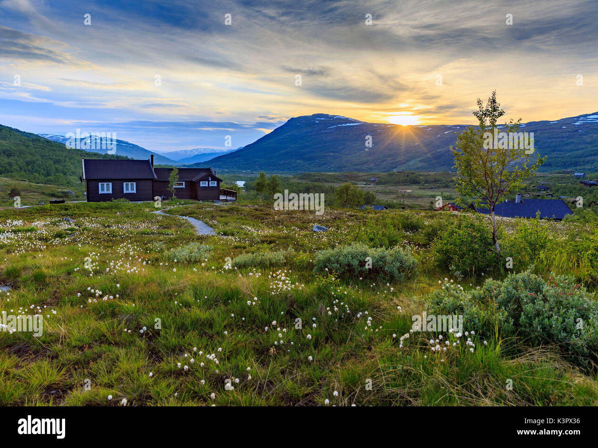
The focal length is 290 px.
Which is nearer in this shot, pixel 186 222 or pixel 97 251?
pixel 97 251

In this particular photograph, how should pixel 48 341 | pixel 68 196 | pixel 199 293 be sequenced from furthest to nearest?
pixel 68 196 > pixel 199 293 > pixel 48 341

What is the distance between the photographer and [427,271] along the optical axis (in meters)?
10.0

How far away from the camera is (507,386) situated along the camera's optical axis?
127 inches

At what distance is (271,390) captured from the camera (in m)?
3.59

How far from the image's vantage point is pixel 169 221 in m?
27.9

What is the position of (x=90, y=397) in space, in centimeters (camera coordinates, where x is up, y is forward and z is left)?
(-204, 341, 244)

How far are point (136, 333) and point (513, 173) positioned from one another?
1192 cm

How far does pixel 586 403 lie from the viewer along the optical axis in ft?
9.56

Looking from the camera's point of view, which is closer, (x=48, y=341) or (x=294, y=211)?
(x=48, y=341)

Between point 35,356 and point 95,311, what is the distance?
1.55 metres

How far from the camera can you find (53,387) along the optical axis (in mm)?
3758

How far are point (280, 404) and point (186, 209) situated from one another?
40674mm

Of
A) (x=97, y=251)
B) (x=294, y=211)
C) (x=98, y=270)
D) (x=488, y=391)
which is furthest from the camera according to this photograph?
(x=294, y=211)

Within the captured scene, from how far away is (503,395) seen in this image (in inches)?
126

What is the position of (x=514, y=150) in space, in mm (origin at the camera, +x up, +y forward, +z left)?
(2472, 9792, -7257)

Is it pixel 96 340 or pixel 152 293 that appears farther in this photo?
pixel 152 293

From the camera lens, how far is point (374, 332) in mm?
4961

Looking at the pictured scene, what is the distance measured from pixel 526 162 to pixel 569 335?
7.28m

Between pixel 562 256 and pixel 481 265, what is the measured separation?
7.74 feet

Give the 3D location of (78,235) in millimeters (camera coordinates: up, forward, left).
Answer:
(-731, 18027, 13669)

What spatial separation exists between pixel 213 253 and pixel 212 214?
23.7 meters

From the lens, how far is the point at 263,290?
6.53 metres
